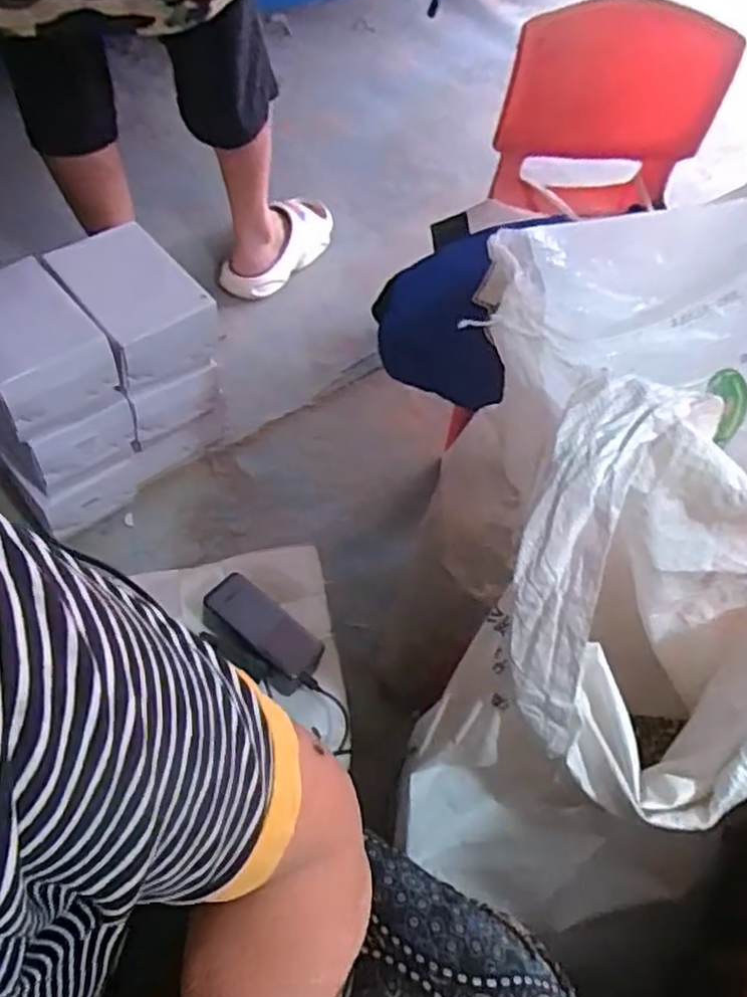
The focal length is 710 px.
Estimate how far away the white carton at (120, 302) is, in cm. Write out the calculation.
Edges: (96, 235), (188, 372)
Actual size: about 20.1 cm
Size in pixels = sqrt((188 - 96)^2 + (372 - 235)^2) = 165 px
Distance = focal length * actual size / size in pixels = 710 * 20.1 / 165 = 86.5 cm
